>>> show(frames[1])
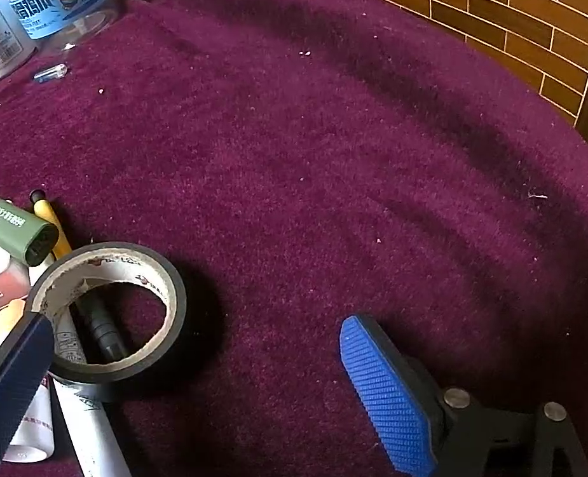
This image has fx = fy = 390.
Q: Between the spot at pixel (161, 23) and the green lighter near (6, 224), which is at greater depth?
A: spot at pixel (161, 23)
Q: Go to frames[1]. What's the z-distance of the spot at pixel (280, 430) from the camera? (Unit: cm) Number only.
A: 11
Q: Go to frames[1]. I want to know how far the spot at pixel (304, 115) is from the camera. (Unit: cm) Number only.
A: 19
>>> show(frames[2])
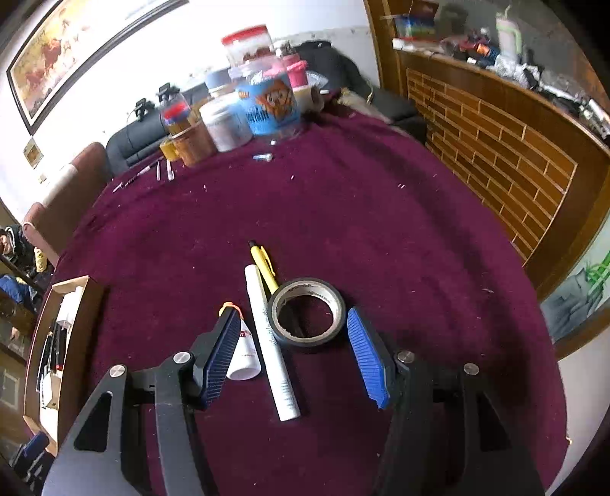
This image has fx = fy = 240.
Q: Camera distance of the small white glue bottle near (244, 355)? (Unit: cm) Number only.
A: 15
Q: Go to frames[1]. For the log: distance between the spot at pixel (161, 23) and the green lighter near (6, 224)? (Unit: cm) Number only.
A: 22
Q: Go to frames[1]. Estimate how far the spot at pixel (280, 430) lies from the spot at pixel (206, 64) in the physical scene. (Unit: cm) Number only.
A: 22
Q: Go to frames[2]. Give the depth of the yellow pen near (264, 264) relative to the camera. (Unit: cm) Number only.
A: 22
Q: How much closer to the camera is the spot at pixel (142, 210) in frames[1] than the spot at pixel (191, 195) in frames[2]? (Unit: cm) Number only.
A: 19
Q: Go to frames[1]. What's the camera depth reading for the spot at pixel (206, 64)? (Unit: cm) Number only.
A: 23
